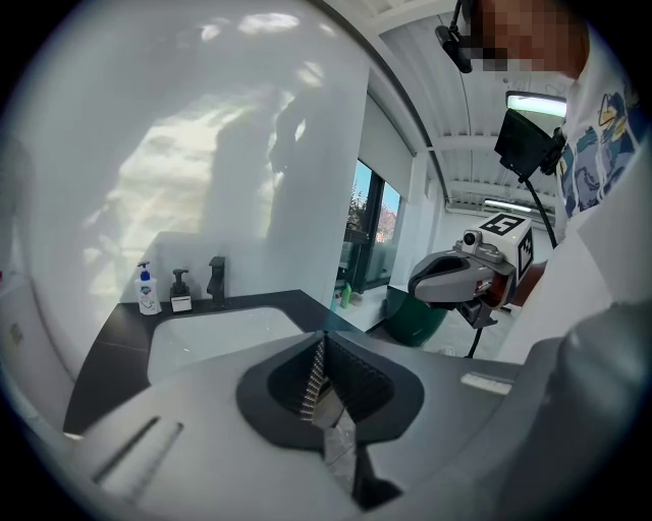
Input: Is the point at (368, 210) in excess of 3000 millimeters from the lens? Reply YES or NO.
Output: NO
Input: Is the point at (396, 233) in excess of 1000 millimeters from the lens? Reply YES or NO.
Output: YES
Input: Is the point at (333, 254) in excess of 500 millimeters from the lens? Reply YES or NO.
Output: YES
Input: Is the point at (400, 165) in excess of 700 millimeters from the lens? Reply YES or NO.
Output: YES
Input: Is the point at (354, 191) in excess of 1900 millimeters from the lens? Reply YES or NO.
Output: NO
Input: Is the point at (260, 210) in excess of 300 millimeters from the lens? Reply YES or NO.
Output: YES
